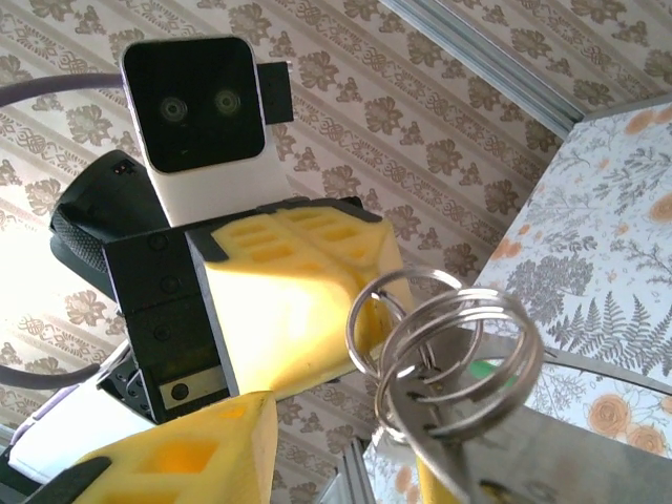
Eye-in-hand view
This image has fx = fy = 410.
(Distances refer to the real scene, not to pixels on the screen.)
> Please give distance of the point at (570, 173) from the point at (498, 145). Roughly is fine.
16 centimeters.
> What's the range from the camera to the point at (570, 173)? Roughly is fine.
64 centimeters.
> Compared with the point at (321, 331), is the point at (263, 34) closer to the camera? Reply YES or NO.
NO.
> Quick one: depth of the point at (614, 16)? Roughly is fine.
51 centimeters.
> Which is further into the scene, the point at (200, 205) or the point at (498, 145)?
The point at (498, 145).
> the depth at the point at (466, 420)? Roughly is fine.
7 centimeters.
